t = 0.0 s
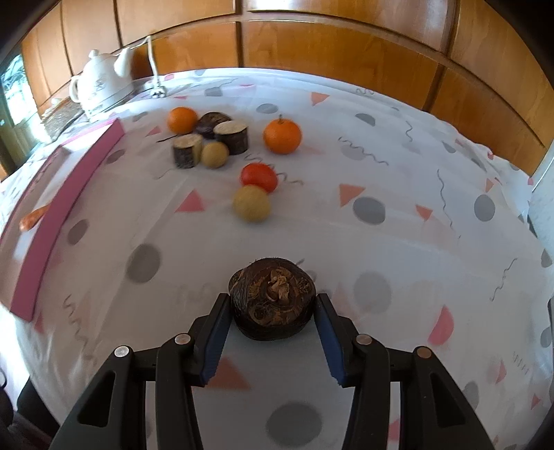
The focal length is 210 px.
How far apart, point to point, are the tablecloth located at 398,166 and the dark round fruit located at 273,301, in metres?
0.219m
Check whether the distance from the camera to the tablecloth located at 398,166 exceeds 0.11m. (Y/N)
Y
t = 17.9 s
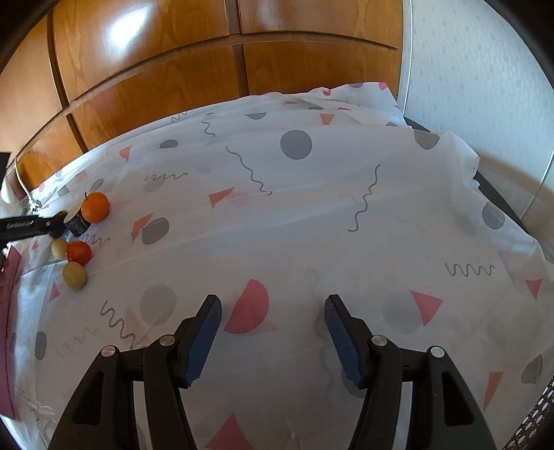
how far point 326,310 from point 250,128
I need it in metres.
0.247m
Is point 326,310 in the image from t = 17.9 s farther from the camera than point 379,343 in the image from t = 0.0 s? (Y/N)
Y
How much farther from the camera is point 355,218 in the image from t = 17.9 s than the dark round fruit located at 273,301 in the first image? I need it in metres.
0.061m
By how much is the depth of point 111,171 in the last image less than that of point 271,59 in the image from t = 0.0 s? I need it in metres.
0.054m
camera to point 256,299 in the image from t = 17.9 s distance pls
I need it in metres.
0.128m
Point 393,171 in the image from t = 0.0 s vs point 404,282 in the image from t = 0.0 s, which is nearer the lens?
Point 404,282 in the image from t = 0.0 s
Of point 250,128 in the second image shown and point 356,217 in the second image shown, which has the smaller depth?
Point 356,217 in the second image shown
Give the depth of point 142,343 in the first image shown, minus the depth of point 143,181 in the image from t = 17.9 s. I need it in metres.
-0.131m
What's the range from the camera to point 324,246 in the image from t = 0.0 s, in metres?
0.152m
